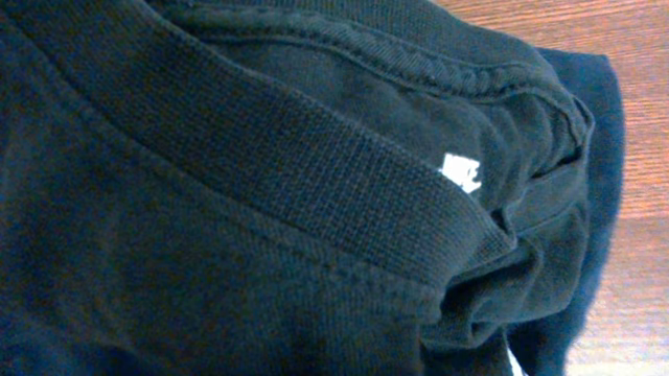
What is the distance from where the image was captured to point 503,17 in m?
0.203

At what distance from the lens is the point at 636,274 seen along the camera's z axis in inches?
6.82

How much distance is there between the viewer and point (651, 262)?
0.571 feet

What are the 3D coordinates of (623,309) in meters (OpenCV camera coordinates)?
(0.146, 0.061, 0.171)

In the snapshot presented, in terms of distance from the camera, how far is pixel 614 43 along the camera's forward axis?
19.6cm

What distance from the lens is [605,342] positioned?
6.63 inches

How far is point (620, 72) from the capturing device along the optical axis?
0.193 meters

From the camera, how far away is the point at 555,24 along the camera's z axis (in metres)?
0.200

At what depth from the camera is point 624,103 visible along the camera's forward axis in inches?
7.46

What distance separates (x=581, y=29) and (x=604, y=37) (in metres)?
0.013

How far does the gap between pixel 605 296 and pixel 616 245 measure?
27 mm

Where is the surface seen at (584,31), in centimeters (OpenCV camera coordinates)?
(14.7, -9.3, 19.8)

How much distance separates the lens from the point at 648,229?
0.581 feet

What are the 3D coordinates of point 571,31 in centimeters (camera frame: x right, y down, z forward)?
(14.0, -9.3, 19.9)
